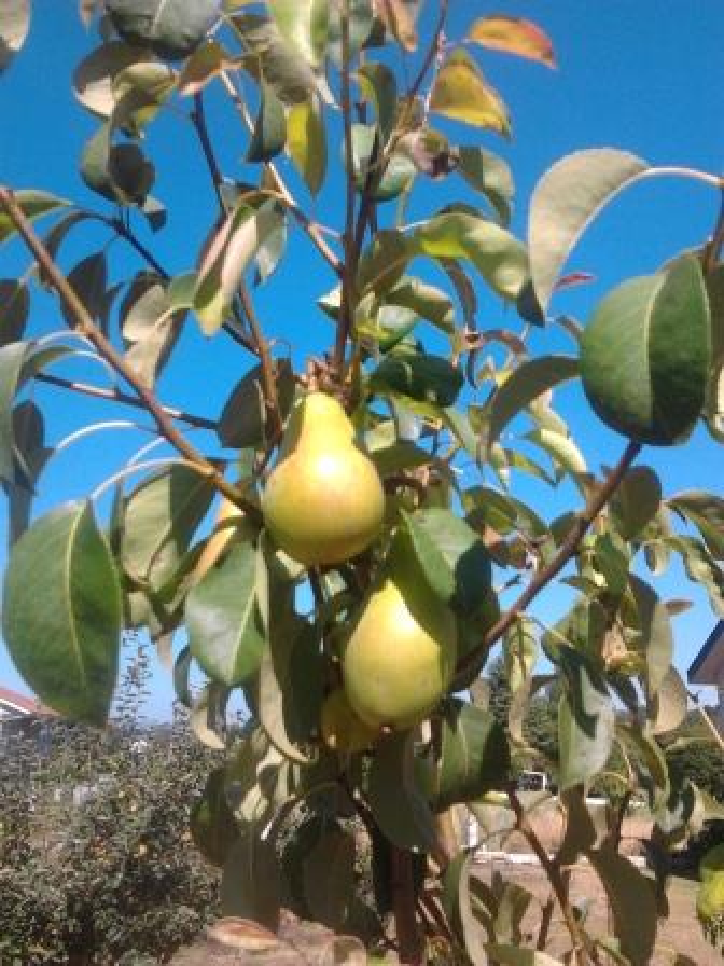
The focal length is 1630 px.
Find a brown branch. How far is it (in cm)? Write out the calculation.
Position in the image: (559, 557)
Opposite edges: (464, 671), (641, 447)
Size in pixels = √((641 − 464)² + (671 − 447)²) = 285 px
Real size ≈ 14.2 cm
Distance = focal length × real size / size in pixels = 1630 × 14.2 / 285 = 81.2 cm
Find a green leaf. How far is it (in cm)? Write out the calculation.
Position in the image: (651, 354)
Opposite edges: (636, 440), (671, 264)
Size in pixels = √((671 − 636)² + (440 − 264)²) = 179 px
Real size ≈ 8.2 cm
Distance = focal length × real size / size in pixels = 1630 × 8.2 / 179 = 74.7 cm
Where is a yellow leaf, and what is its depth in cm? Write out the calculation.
Position in the image: (513, 37)
Opposite edges: (472, 24), (552, 50)
Size in pixels = √((552 − 472)² + (50 − 24)²) = 84 px
Real size ≈ 4.5 cm
Distance = focal length × real size / size in pixels = 1630 × 4.5 / 84 = 87.3 cm
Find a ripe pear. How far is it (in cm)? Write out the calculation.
Position in the image: (399, 652)
Opposite edges: (386, 725), (416, 568)
Size in pixels = √((416 − 386)² + (725 − 568)²) = 160 px
Real size ≈ 8.4 cm
Distance = focal length × real size / size in pixels = 1630 × 8.4 / 160 = 85.6 cm
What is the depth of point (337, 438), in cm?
86.0
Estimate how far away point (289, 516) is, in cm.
83.0
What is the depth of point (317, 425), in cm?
86.5
